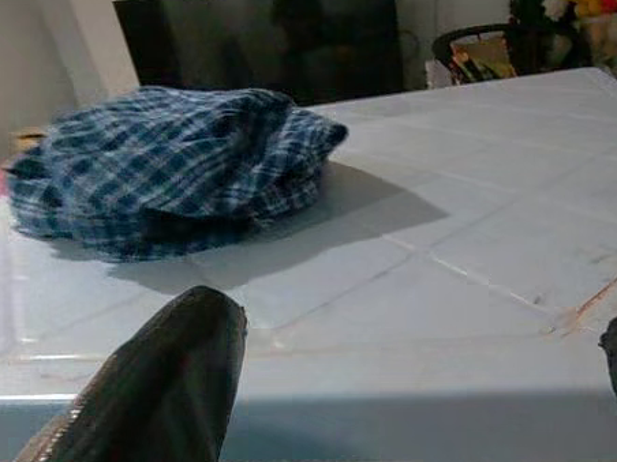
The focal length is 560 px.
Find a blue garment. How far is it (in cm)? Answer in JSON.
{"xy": [153, 173], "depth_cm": 35.7}
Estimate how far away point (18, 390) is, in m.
0.247
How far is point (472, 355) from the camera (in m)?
0.230
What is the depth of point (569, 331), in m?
0.236
